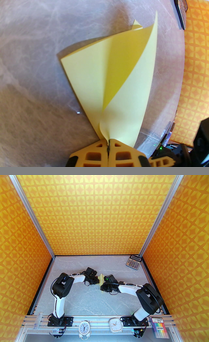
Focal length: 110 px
The paper at (114,73) lies at roughly 78 millimetres from the camera.
Looking through the camera, the point at (43,87) is about 47 millimetres away.
In camera coordinates, the point at (153,118) has a depth of 184 millimetres.
The depth of the point at (85,132) is 73 millimetres.
A straight line from the point at (153,118) to the paper at (114,73) would be 151 millimetres long.
The photo places the point at (174,41) at a depth of 201 millimetres.
Taking depth into account, the point at (174,41) and the point at (99,129) are 252 millimetres apart.
The photo places the point at (184,39) at a depth of 352 millimetres.
